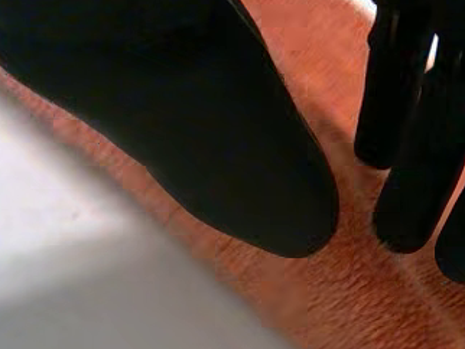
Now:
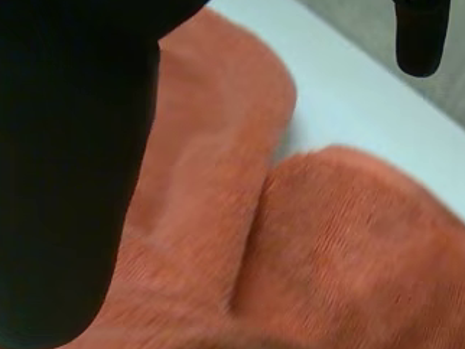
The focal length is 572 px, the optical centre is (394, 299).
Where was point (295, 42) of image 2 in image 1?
out of view
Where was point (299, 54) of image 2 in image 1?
out of view
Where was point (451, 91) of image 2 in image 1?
out of view
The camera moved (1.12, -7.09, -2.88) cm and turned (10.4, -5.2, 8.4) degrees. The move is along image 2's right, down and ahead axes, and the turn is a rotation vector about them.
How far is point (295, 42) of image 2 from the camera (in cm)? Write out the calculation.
In image 1: out of view, so can't triangulate
Estimated depth ≈ 62.7 cm
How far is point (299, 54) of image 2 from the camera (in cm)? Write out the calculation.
In image 1: out of view, so can't triangulate
Estimated depth ≈ 60.7 cm
